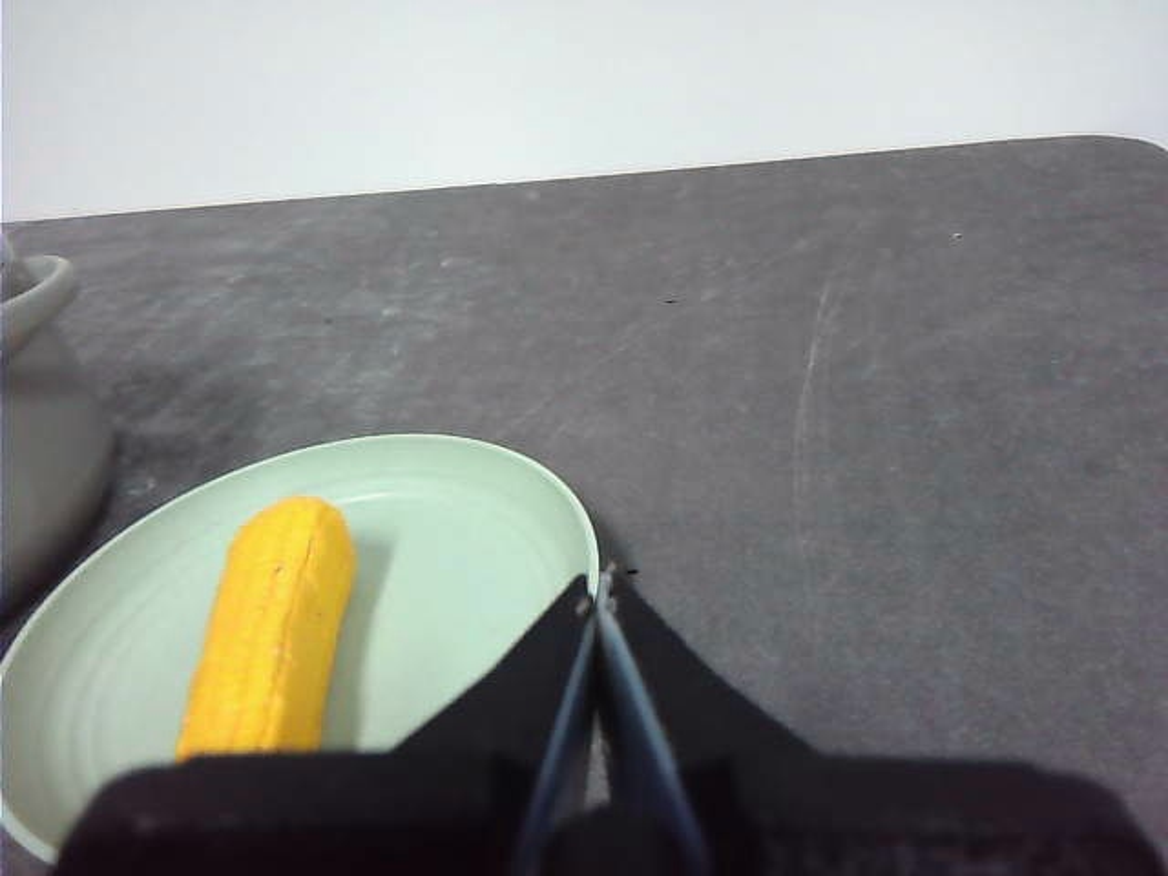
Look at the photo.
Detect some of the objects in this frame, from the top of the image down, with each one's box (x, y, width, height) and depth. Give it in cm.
1. gray pot: [0, 241, 113, 372], 33.0 cm
2. light green plate: [0, 434, 599, 427], 33.2 cm
3. yellow corn cob: [177, 496, 179, 263], 23.7 cm

